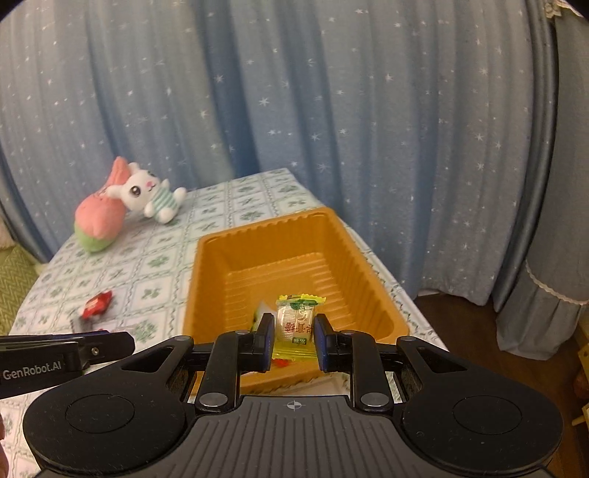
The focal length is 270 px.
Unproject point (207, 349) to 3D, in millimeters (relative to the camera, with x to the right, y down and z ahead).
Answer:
(-30, 33, 89)

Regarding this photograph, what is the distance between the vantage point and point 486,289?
107.4 cm

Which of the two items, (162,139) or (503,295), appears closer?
(162,139)

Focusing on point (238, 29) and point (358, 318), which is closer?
point (358, 318)

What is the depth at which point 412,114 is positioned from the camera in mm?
700

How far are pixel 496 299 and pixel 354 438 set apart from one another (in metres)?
1.42

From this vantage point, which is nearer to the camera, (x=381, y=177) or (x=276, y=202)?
(x=276, y=202)

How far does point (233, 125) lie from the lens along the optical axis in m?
0.79

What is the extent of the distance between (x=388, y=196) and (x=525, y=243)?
651mm

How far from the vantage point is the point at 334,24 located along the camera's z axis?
58.8 cm

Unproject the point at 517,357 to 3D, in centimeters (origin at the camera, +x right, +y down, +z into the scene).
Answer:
(101.1, 46.8, 87.5)

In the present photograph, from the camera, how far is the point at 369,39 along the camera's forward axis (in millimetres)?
600

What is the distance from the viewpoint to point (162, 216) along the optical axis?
0.61 meters

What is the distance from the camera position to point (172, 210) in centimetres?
61.6

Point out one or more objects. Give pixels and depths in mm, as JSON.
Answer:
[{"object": "yellow-edged wrapped snack", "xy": [296, 320], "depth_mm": 136}]

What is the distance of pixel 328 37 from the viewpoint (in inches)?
24.48

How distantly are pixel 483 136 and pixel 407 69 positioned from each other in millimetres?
411

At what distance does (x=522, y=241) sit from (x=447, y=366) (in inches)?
46.90
